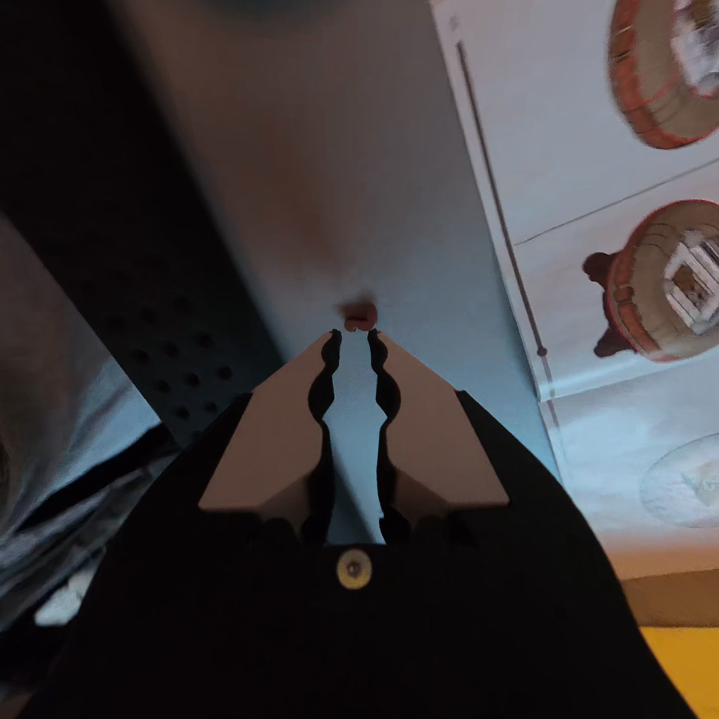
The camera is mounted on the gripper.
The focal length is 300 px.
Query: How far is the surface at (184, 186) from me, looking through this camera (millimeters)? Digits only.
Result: 142
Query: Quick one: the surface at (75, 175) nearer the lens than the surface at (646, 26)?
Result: No.
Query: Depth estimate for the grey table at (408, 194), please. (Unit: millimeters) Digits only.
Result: 141
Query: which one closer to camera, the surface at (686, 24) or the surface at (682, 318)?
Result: surface at (686, 24)
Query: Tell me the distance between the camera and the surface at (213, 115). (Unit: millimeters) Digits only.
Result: 136
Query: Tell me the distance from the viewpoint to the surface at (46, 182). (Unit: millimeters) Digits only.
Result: 139
